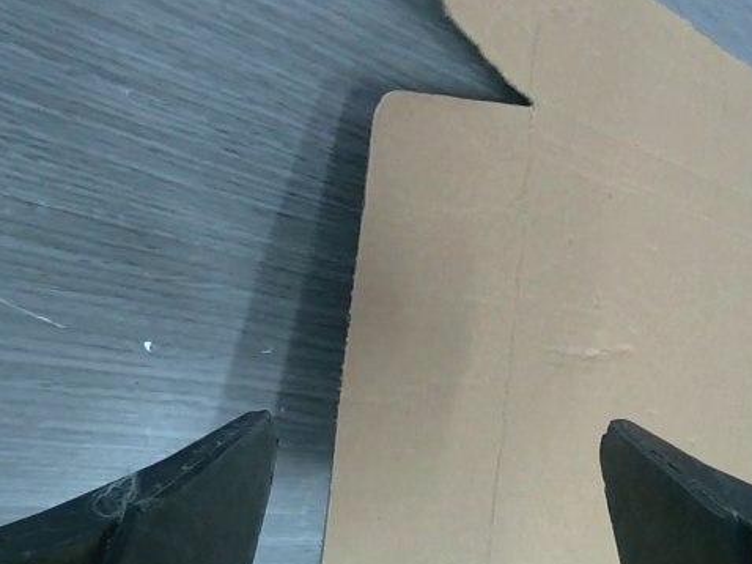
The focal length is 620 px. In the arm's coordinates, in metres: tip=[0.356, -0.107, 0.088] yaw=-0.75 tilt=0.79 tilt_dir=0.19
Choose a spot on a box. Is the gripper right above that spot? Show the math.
Box: pixel (641, 244)
Spot straight below the gripper: (367, 378)
Error right in the image: about 0.124 m
Error up in the image: about 0.032 m
Image right, in the arm's axes = (cos(yaw), sin(yaw)) = (cos(-0.75), sin(-0.75)) = (0.732, -0.682)
Image up, in the arm's axes = (-sin(yaw), cos(yaw)) = (0.682, 0.732)
Move = error right * image right + error up * image up = 0.124 * (0.732, -0.682) + 0.032 * (0.682, 0.732) = (0.113, -0.061) m
Target = tip + move = (0.356, -0.107) + (0.113, -0.061) = (0.469, -0.168) m
Length of the move = sqrt(0.113^2 + (-0.061)^2) = 0.128 m
Lined up (within 0.02 m)? 0.128 >= 0.02, so no
